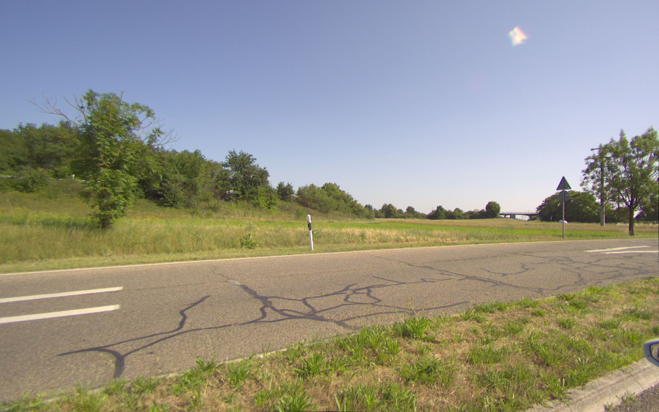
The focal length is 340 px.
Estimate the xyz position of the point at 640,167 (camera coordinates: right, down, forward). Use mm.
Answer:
(19953, -2540, 21884)

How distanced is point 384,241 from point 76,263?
10.6 m

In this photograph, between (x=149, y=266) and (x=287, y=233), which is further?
(x=287, y=233)

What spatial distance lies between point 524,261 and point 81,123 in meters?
14.0

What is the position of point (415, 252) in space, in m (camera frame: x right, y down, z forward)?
(2.70, 1.38, 10.91)

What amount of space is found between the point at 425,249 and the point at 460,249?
4.07ft

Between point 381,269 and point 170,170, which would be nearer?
point 381,269

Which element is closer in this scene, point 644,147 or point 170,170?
point 644,147

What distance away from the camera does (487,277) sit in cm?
726

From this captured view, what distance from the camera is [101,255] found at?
9764mm

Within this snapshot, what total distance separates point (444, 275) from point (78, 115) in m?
11.6

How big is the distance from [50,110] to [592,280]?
1465 centimetres

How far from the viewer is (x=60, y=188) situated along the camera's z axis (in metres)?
35.9

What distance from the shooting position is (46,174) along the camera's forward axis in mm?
37068

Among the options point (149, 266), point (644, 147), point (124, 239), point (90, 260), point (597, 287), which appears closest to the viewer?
point (597, 287)

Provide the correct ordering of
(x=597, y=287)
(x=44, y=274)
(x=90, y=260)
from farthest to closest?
1. (x=90, y=260)
2. (x=44, y=274)
3. (x=597, y=287)

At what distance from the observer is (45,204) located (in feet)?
106

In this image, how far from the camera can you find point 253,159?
55475 millimetres

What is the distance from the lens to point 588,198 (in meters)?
25.0

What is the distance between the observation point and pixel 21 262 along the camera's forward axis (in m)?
8.54

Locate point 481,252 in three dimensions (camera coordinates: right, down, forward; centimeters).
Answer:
(497, 141, 1129)

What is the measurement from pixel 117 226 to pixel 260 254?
569 centimetres

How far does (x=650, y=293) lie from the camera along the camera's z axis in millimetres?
5342
